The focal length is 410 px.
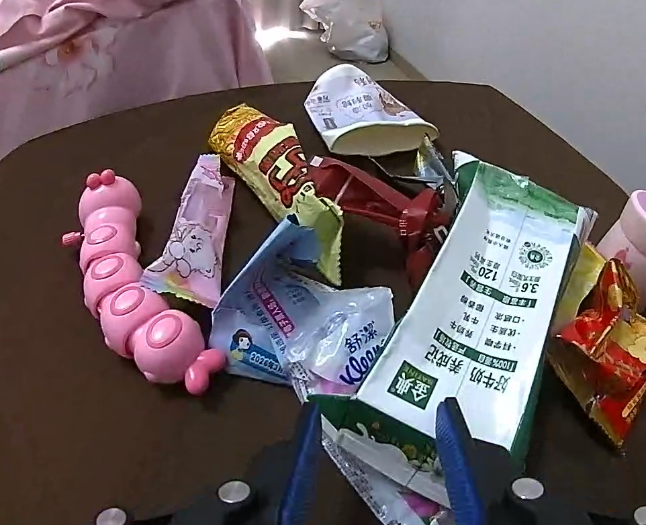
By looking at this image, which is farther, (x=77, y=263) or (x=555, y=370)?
(x=77, y=263)

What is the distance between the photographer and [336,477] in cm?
14.1

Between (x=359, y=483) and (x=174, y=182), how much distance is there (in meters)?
0.218

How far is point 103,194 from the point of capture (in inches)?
8.03

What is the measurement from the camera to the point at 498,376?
124 mm

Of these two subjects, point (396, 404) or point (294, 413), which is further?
point (294, 413)

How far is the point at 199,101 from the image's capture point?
0.353 metres

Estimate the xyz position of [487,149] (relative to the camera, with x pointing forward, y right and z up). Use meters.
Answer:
(0.335, 0.141, 0.104)

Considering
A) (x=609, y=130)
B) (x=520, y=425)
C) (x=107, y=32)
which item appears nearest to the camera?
(x=520, y=425)

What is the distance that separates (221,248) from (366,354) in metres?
0.100

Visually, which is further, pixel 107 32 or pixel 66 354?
pixel 107 32

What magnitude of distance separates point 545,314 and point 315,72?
5.561 feet

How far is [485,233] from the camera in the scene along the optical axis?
15.7 centimetres

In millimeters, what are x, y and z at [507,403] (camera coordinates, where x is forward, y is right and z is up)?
(118, 59, -45)

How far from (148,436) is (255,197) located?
0.507 ft

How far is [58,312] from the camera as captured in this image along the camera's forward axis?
184 mm

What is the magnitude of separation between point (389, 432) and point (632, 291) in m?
0.151

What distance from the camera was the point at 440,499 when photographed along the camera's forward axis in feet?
0.385

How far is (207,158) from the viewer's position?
0.248 m

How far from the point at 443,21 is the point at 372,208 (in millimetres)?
1408

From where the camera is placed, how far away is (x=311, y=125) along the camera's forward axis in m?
0.326

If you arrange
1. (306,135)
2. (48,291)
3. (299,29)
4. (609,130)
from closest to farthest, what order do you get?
1. (48,291)
2. (306,135)
3. (609,130)
4. (299,29)

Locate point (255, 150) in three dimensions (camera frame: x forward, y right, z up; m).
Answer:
(0.232, -0.040, 0.066)
